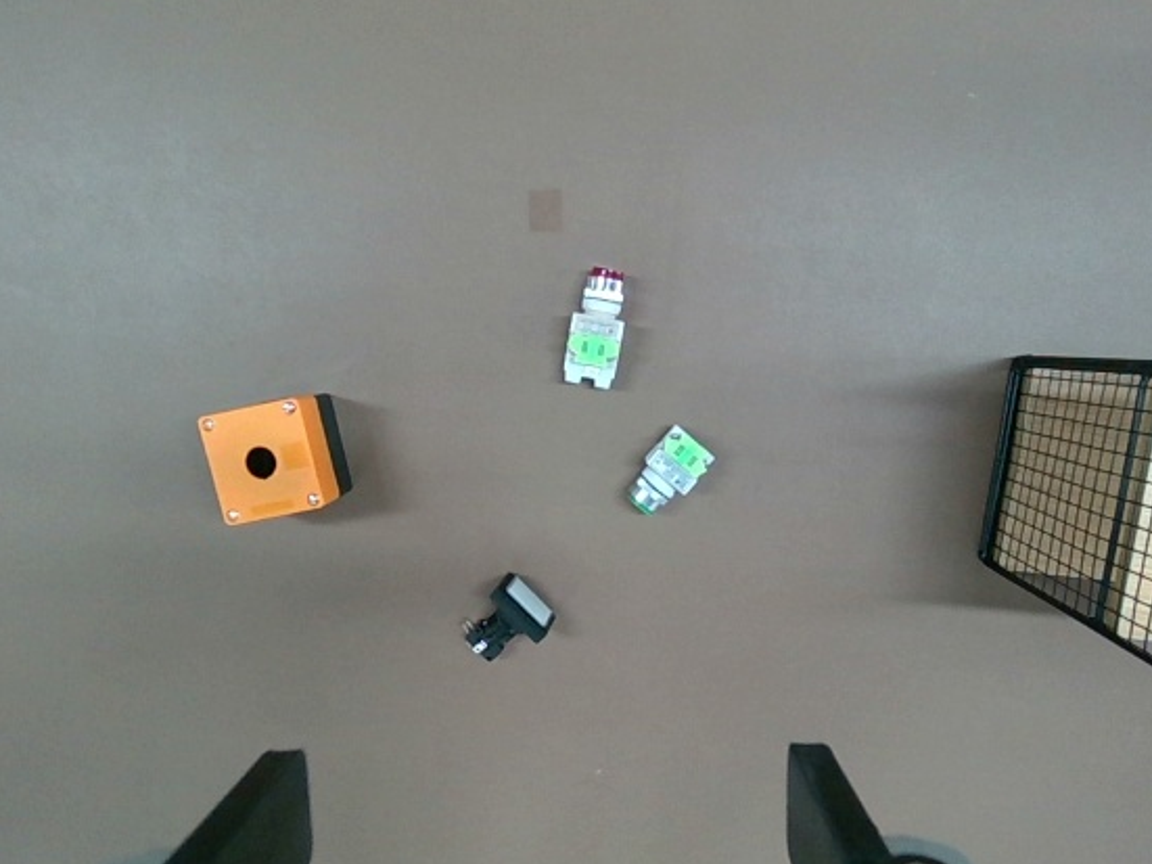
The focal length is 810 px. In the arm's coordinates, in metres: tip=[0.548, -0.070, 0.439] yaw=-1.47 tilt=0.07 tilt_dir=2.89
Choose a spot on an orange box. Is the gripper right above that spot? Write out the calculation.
Orange box: at (274, 450)
Where the gripper would land: (605, 449)
Error right in the image: about -0.224 m
Error up in the image: about 0.013 m
Image right, in the arm's axes = (cos(yaw), sin(yaw)) = (cos(-1.47), sin(-1.47)) = (0.101, -0.995)
Image up, in the arm's axes = (-sin(yaw), cos(yaw)) = (0.995, 0.101)
Move = error right * image right + error up * image up = -0.224 * (0.101, -0.995) + 0.013 * (0.995, 0.101) = (-0.010, 0.224) m
Target = tip + move = (0.548, -0.070) + (-0.010, 0.224) = (0.538, 0.154) m
Distance to move = sqrt((-0.010)^2 + 0.224^2) = 0.224 m
Lined up (within 0.02 m)? 0.224 >= 0.02, so no
